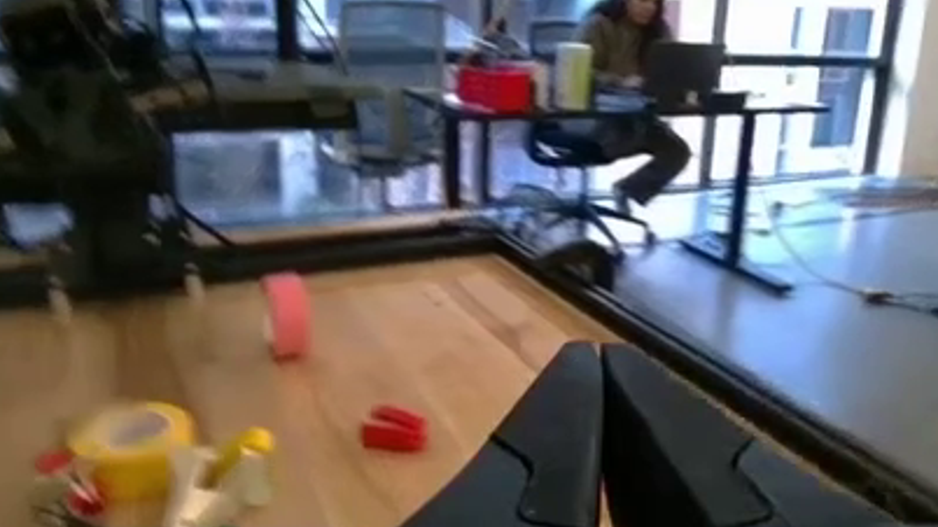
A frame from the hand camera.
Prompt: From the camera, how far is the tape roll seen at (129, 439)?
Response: 16.6 in

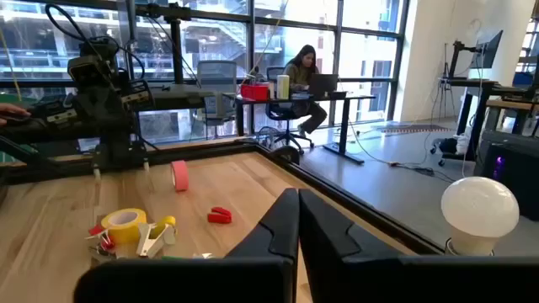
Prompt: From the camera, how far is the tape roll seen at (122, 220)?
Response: 16.8 in

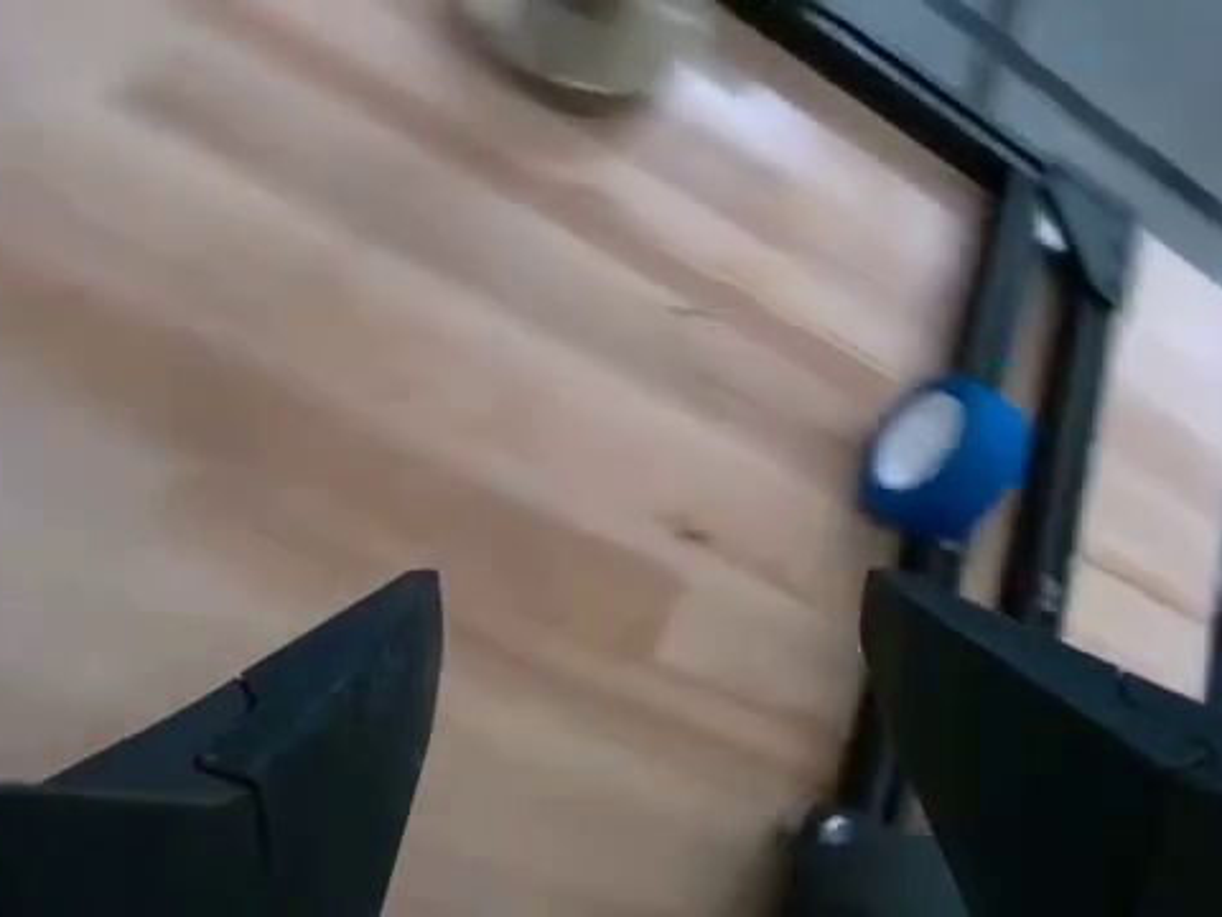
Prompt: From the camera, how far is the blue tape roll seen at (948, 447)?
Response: 12.4 in

